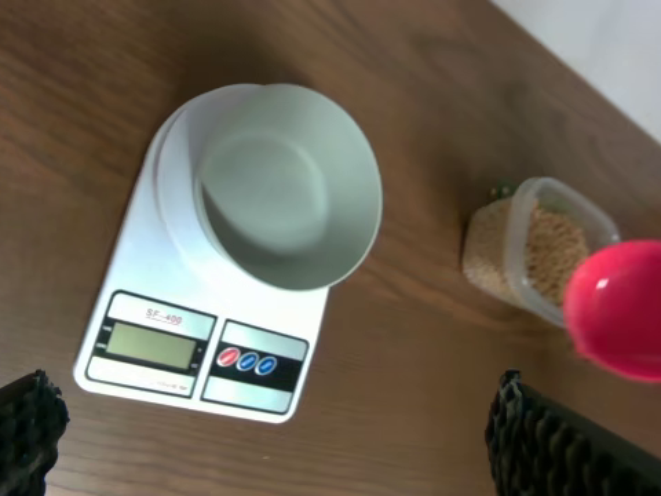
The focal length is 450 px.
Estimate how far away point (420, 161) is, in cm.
42.0
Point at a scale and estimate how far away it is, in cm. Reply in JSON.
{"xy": [201, 336], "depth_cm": 28.9}
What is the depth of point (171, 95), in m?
0.309
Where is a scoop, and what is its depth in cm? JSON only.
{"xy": [642, 288], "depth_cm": 21.6}
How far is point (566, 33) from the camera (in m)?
0.507
